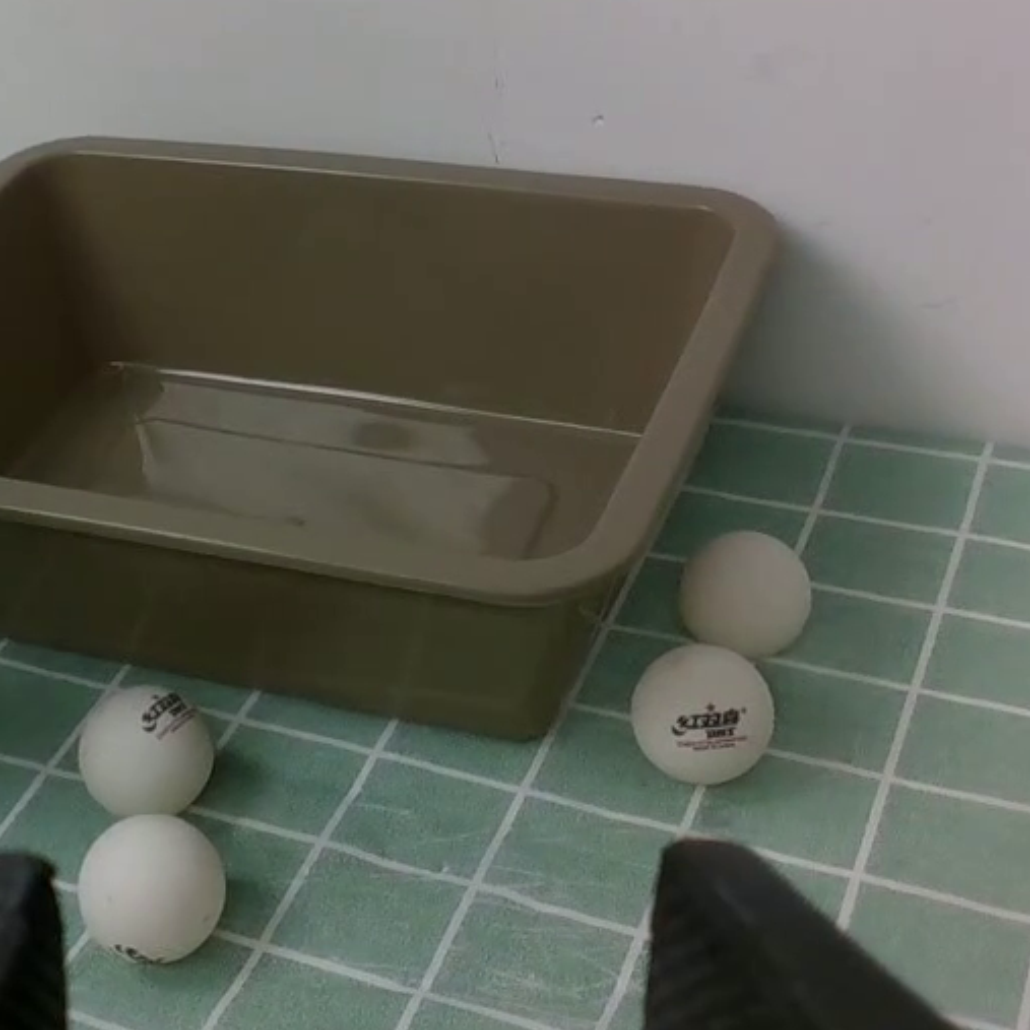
Given the white ball at column 155, row 866, is the table tennis ball at column 742, row 577 down or up from it in the picture?
Up.

To place the table tennis ball at column 742, row 577 at the white ball at column 155, row 866, which direction across the image would it travel, left or right?
Left.

is a 2 centimeters opening between the fingers wide enough for the white ball at column 155, row 866?
No.

